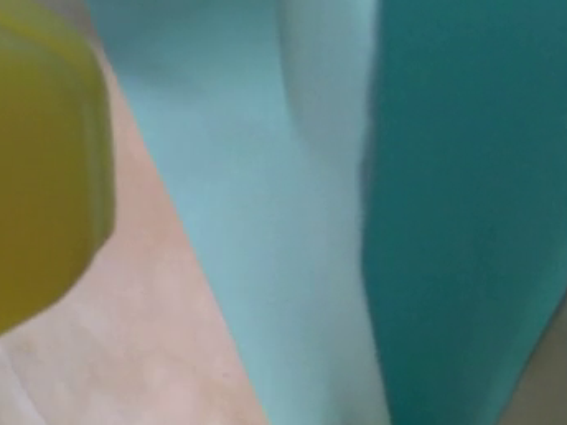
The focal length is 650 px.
Let me know the depth of the surface at column 386, row 251. Round it.

3 inches or so.

Please report the distance between the lens and the surface at column 346, row 155. Round it.

It's about 3 inches away.

Distance of the surface at column 284, row 76 from the lens? Round it.

Depth: 3 inches.

How far apart, point to point, are the surface at column 284, row 76 and the surface at column 386, row 251? Round it.

My estimate is 1 inch.

Give the depth of the surface at column 383, row 373 relative to the camera. Round it.

About 3 inches from the camera.

